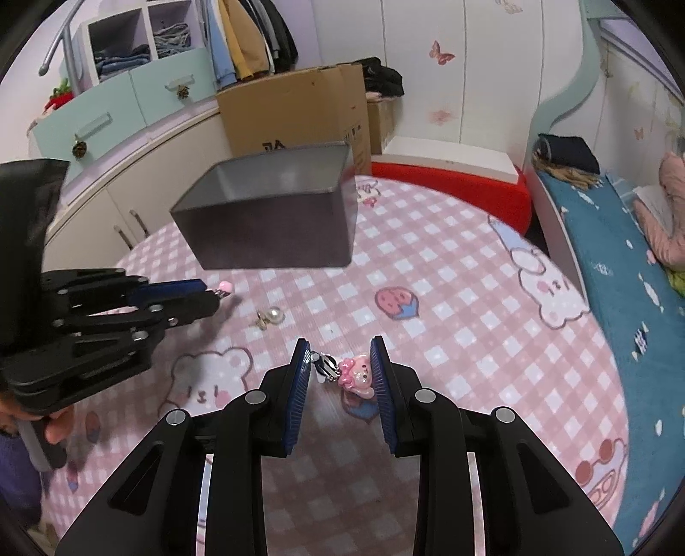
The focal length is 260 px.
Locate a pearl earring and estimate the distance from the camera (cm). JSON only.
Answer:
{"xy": [271, 317], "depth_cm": 18.3}

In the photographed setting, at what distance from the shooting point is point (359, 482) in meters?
0.11

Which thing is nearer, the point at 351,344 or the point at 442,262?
the point at 351,344

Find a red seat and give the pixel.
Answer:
(450, 188)

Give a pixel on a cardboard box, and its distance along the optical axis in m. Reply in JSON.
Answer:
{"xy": [296, 111], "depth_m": 0.670}

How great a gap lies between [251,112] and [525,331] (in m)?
0.93

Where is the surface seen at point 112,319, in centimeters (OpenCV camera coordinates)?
(-11.2, 1.7, 9.5)

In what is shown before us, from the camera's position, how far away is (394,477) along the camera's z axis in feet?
0.35

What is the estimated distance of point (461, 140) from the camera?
1157mm

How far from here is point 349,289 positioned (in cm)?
19.2

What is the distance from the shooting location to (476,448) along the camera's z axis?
0.06 m

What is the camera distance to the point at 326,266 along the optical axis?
0.21m

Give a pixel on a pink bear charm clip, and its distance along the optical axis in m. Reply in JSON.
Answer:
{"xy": [358, 374], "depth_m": 0.120}

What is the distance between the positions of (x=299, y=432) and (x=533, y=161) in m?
1.44

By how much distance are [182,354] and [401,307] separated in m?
0.16

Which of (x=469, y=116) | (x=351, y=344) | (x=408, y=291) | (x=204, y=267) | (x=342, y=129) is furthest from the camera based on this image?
(x=469, y=116)

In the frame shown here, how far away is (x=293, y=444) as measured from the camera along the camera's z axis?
7.3 centimetres

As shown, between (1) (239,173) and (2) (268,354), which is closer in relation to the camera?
(2) (268,354)

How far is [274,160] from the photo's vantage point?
234mm

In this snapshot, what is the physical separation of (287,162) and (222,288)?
138 millimetres

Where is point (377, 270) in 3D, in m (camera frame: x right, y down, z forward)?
(0.030, -0.011, 0.200)
